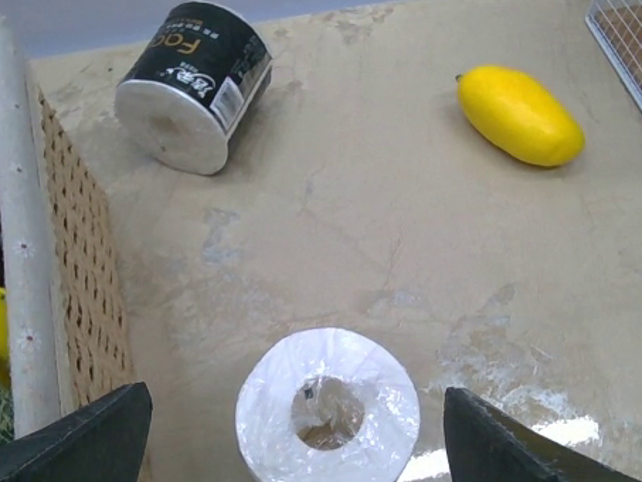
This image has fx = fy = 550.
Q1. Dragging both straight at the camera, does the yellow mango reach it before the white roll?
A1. No.

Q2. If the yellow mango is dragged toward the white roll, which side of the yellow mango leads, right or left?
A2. Left.

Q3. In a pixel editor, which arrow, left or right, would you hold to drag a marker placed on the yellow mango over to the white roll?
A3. Left.

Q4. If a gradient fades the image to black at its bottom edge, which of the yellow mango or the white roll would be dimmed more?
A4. The white roll.

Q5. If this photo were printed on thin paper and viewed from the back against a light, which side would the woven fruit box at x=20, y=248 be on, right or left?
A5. Right.

